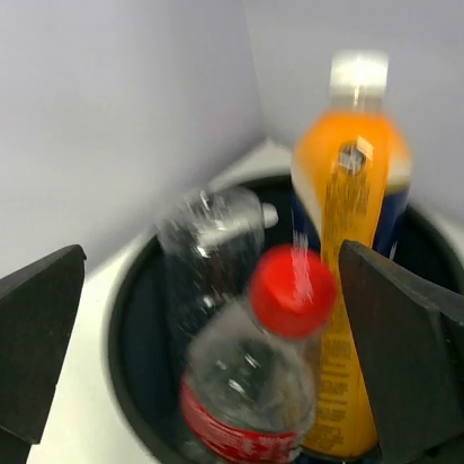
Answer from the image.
Under 87 millimetres from my fingertips to the round black bin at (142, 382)?
A. No
B. Yes
Answer: A
